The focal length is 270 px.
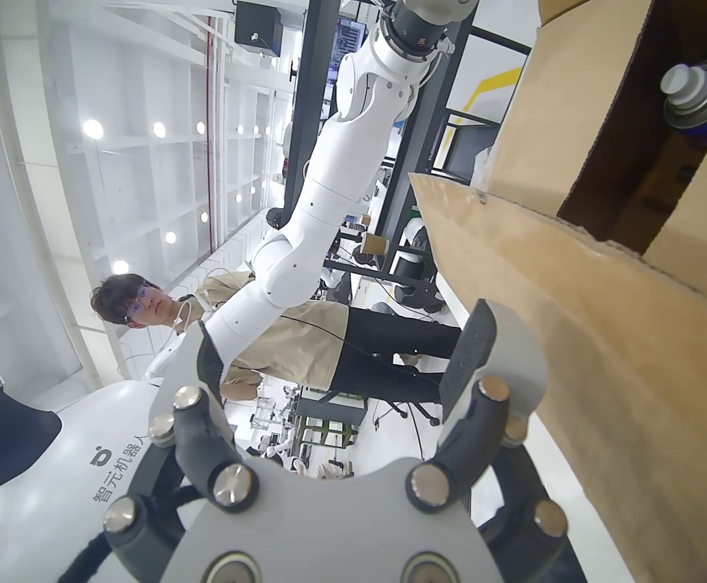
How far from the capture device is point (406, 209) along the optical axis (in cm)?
74.9

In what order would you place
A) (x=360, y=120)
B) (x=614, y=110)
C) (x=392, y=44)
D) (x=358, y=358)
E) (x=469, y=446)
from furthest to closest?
(x=358, y=358) → (x=360, y=120) → (x=392, y=44) → (x=614, y=110) → (x=469, y=446)

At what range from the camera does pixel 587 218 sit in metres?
0.160

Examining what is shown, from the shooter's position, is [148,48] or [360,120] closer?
[360,120]

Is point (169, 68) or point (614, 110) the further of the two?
point (169, 68)

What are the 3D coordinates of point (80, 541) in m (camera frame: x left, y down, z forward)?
(0.240, 0.226, 0.205)

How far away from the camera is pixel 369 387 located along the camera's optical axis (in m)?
0.966

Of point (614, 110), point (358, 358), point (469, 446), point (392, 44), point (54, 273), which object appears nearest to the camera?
point (469, 446)

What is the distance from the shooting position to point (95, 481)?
24.6 centimetres

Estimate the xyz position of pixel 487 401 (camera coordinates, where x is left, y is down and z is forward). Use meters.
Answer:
(-0.038, 0.031, 0.072)

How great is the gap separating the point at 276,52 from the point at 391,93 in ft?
11.420

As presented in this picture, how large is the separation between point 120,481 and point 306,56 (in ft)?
2.772

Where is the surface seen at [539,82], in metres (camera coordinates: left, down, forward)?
(-0.153, -0.165, 0.197)

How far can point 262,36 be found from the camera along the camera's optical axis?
8.642 ft

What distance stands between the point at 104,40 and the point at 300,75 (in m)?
3.873

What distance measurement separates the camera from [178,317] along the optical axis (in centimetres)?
96.1

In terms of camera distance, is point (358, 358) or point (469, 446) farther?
point (358, 358)

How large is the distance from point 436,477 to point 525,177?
22.2 cm

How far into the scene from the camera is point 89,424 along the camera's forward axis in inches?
11.55

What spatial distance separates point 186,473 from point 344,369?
0.897m

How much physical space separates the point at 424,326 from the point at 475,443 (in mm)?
1003

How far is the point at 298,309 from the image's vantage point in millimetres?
968

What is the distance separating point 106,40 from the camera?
2.550 metres
